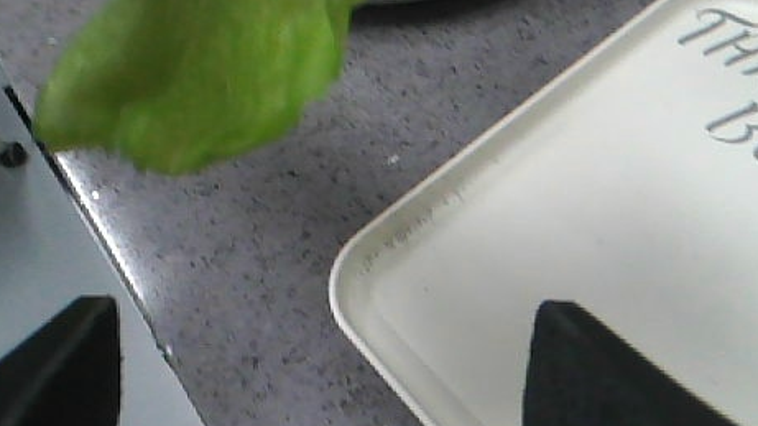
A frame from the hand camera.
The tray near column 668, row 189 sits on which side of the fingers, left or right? Right.
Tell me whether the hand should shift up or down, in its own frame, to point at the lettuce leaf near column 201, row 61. Up.
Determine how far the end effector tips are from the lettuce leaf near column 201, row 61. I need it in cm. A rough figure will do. 7 centimetres.
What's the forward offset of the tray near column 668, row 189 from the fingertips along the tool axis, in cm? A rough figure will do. 22 centimetres.
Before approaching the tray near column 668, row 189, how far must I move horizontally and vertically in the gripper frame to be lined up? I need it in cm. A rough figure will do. Right: 15 centimetres, then down: 7 centimetres.
